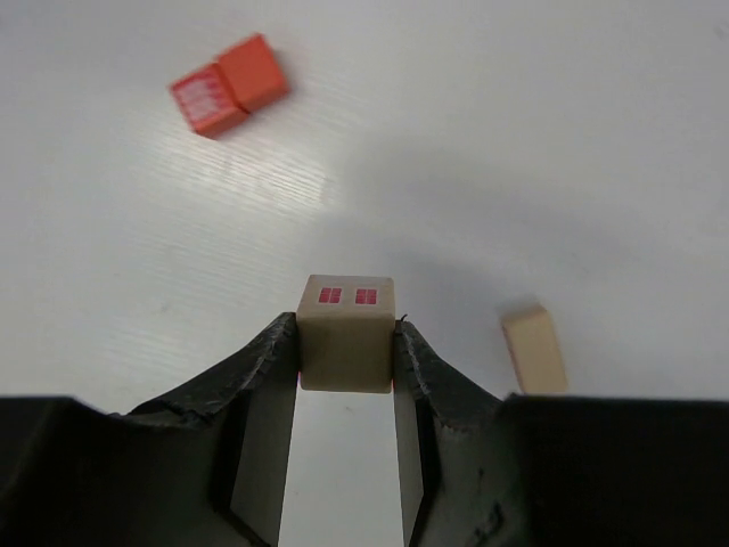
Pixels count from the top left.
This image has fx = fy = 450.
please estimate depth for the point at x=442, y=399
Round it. About 0.08 meters.
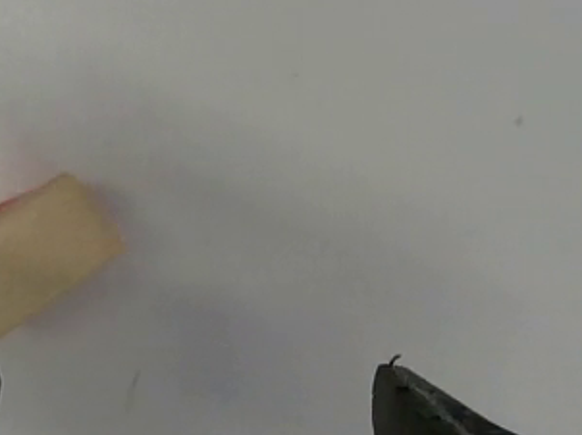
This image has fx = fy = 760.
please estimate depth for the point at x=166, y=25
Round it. About 0.31 meters.
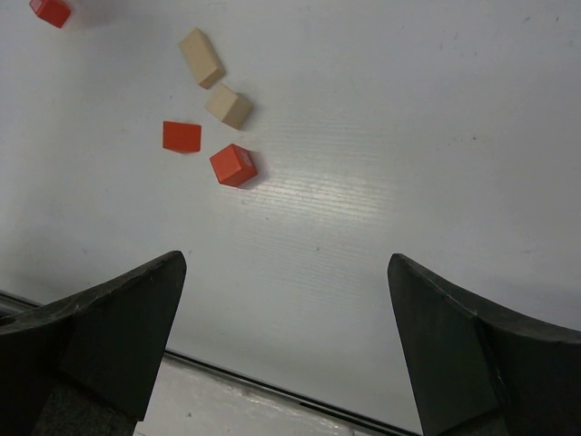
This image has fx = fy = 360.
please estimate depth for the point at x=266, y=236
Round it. About 0.35 meters.
